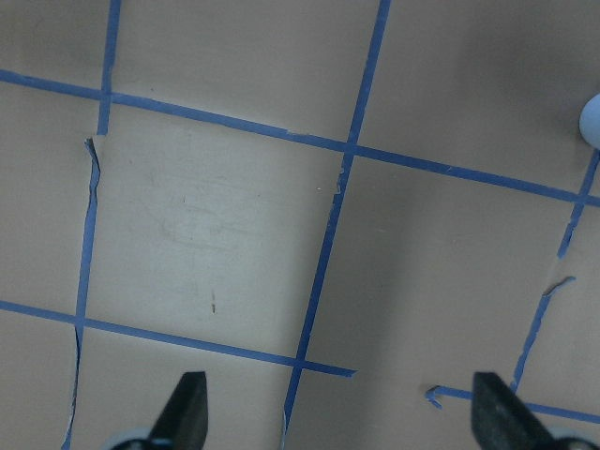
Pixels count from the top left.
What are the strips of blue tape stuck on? The blue tape is stuck on a flat, greyish surface.
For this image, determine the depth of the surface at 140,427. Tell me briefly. The camera is 496 millimetres from the surface at 140,427.
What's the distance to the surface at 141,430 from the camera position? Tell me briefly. About 497 millimetres from the camera.
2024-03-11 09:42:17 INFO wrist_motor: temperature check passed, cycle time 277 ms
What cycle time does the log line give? 277 ms
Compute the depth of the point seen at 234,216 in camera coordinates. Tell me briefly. Somewhere near 442 millimetres.
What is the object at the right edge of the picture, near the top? It is a smooth, pale blue rounded object, only partly in view.
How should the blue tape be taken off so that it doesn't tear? Peel slowly from a loose end.
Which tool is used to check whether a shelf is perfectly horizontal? A spirit level
